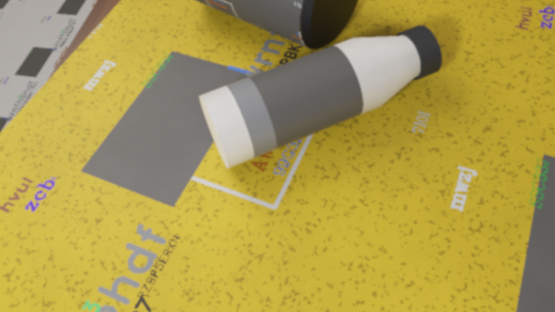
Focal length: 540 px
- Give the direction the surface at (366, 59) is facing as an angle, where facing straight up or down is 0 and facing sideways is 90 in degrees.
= 19
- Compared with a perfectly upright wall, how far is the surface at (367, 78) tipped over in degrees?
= 43
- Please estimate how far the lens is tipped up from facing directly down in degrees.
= 34
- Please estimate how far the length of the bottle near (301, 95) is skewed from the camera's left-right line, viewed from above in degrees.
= 24
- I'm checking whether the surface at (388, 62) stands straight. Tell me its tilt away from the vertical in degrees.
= 51
